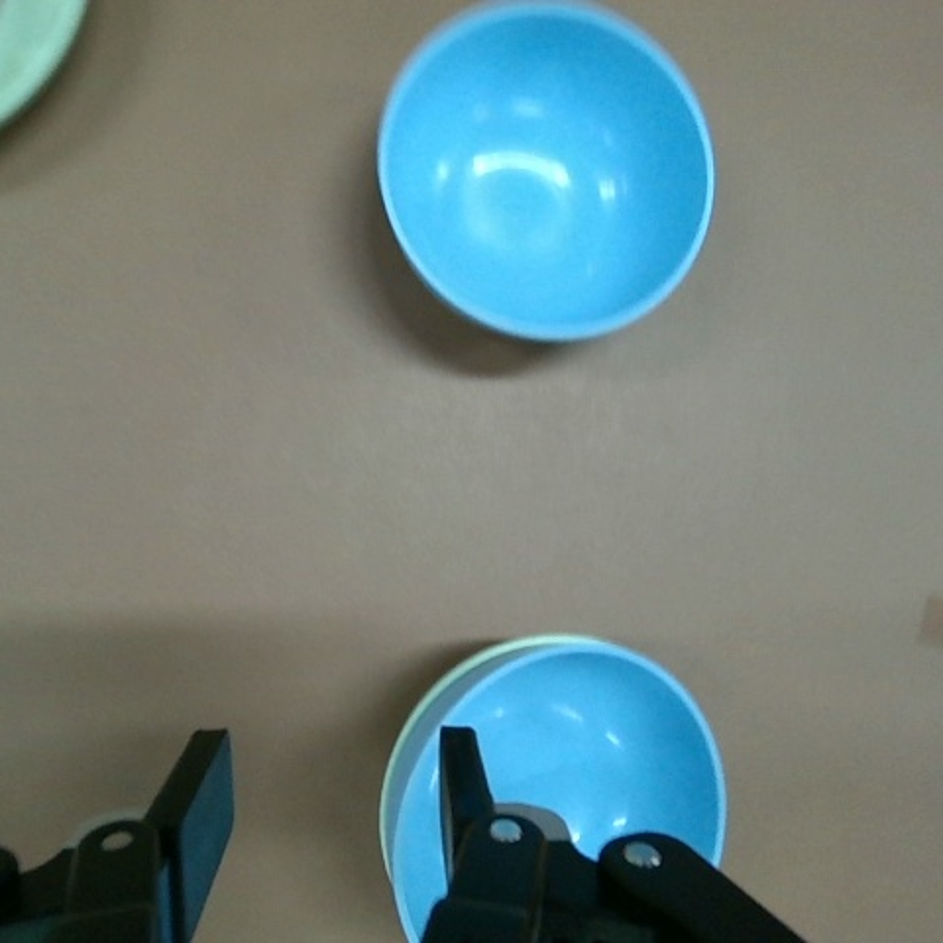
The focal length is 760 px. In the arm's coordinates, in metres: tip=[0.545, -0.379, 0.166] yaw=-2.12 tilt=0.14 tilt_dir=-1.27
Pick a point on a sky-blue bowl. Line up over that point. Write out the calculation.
Sky-blue bowl: at (545, 152)
Spot straight below the gripper: (325, 629)
Error right in the picture ≈ 0.102 m
Error up in the picture ≈ 0.209 m
Picture right, in the arm's axes = (cos(yaw), sin(yaw)) = (cos(-2.12), sin(-2.12)) = (-0.522, -0.853)
Picture up, in the arm's axes = (-sin(yaw), cos(yaw)) = (0.853, -0.522)
Move = error right × picture right + error up × picture up = 0.102 × (-0.522, -0.853) + 0.209 × (0.853, -0.522) = (0.125, -0.196) m
Goal = tip + move = (0.545, -0.379) + (0.125, -0.196) = (0.670, -0.575) m
Distance to move = √(0.125² + (-0.196)²) = 0.232 m
Lined up already (within 0.02 m)? 0.232 ≥ 0.02, so no
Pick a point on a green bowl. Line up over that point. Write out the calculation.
Green bowl: at (26, 40)
Spot straight below the gripper: (325, 629)
Error right in the picture ≈ -0.122 m
Error up in the picture ≈ 0.256 m
Picture right, in the arm's axes = (cos(yaw), sin(yaw)) = (cos(-2.12), sin(-2.12)) = (-0.522, -0.853)
Picture up, in the arm's axes = (-sin(yaw), cos(yaw)) = (0.853, -0.522)
Move = error right × picture right + error up × picture up = -0.122 × (-0.522, -0.853) + 0.256 × (0.853, -0.522) = (0.282, -0.030) m
Goal = tip + move = (0.545, -0.379) + (0.282, -0.030) = (0.827, -0.409) m
Distance to move = √(0.282² + (-0.030)²) = 0.284 m
Lined up already (within 0.02 m)? 0.284 ≥ 0.02, so no
